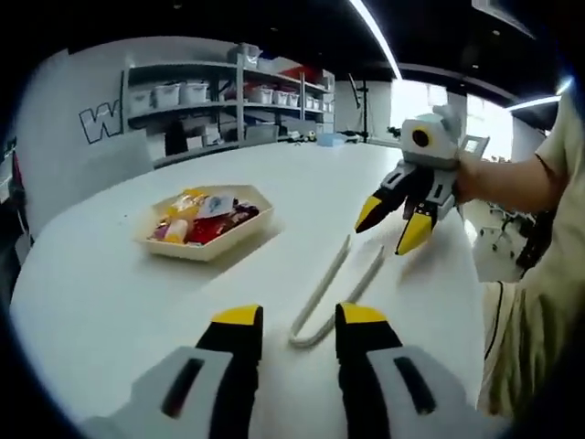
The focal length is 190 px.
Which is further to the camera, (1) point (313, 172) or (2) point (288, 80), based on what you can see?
(2) point (288, 80)

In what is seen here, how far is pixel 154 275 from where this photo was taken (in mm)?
170

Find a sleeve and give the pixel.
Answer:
(558, 142)

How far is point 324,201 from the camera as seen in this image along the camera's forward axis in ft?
1.170

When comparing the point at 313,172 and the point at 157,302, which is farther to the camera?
the point at 313,172

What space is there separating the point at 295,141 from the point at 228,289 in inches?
55.96

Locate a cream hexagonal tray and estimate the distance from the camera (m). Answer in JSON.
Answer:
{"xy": [245, 231], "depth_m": 0.224}

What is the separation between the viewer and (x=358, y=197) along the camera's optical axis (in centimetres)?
37.9

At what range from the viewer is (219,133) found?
2376 mm

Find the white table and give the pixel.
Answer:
(110, 302)

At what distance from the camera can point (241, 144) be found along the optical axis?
7.473 feet

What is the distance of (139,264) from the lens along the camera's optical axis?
0.182m

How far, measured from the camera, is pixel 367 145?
1.453 meters

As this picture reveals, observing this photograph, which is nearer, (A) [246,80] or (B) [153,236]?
(B) [153,236]

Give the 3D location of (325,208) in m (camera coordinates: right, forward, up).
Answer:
(0.051, 0.331, 0.021)

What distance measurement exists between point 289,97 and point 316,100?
0.904 m

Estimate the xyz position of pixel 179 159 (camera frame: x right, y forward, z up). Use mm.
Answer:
(-1464, 2011, 762)

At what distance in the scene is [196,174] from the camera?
0.592 meters

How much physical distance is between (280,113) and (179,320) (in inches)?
151.34

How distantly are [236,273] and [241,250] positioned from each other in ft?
0.136
